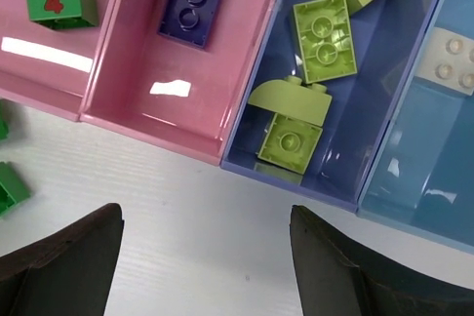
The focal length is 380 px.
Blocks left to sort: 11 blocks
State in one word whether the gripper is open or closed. Open
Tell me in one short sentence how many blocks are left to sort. There are 11 blocks left to sort.
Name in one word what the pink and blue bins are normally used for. Storage
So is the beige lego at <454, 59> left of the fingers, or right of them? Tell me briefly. Right, judging by the image.
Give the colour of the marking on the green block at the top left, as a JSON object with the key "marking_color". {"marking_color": "red"}
